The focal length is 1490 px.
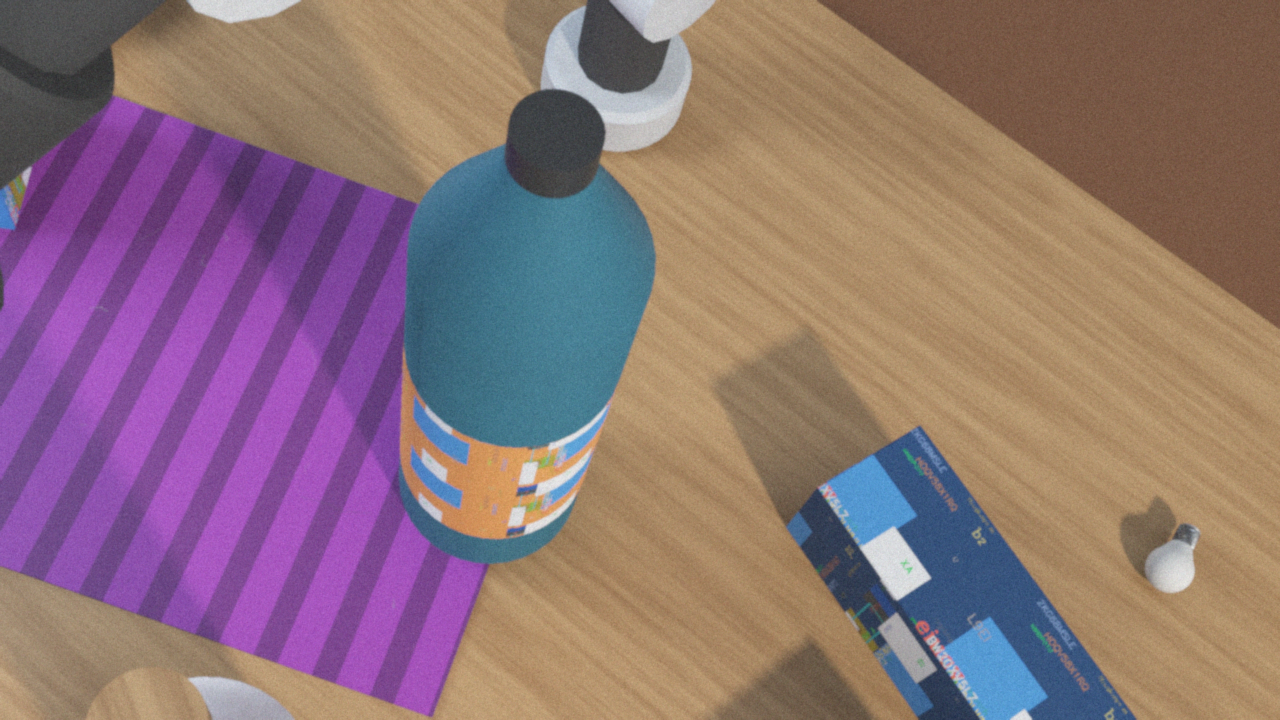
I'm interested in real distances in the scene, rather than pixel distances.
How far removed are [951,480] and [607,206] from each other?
11.49 inches

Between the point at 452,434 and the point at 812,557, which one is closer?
the point at 452,434

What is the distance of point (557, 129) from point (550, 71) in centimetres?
36.0

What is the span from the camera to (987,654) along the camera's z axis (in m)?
0.67

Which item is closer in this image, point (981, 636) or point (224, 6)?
point (224, 6)

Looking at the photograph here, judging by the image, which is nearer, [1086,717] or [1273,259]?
[1086,717]

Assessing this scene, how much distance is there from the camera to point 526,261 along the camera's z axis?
0.48 meters

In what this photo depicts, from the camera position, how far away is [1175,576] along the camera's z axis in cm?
74.9

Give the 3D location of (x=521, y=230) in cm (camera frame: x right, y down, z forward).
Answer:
(-3.8, -4.1, 47.4)

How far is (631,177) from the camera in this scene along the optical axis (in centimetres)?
82.1

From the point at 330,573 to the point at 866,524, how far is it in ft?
0.83

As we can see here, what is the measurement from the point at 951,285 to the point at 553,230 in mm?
404

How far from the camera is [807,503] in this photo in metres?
0.71

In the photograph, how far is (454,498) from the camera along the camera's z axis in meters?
0.64

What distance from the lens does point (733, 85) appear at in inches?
33.78

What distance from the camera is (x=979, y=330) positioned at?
0.82 meters

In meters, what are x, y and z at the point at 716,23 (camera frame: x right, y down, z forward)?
(0.045, -0.198, 0.875)

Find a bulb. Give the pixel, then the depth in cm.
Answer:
[1173, 561], 75.0 cm
